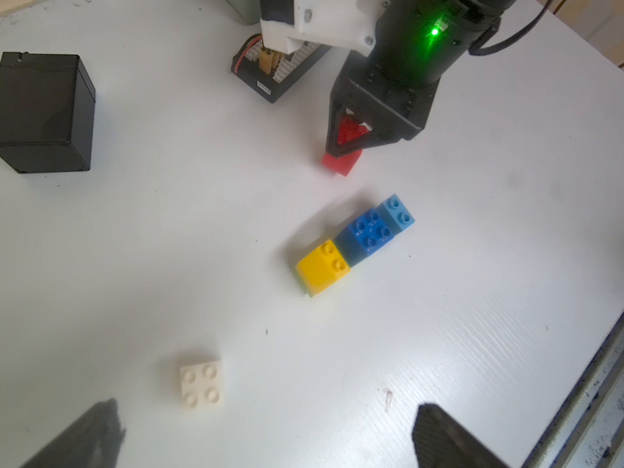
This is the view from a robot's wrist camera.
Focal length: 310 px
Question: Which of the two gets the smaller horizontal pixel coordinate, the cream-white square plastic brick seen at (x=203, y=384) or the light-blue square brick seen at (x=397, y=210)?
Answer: the cream-white square plastic brick

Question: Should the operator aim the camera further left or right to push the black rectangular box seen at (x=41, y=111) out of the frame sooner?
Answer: right

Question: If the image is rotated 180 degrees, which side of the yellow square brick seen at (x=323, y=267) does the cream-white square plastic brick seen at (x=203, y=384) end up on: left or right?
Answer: right

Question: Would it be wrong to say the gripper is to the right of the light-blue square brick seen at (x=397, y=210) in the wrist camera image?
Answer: yes

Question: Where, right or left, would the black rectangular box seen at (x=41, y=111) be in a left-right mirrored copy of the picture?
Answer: right

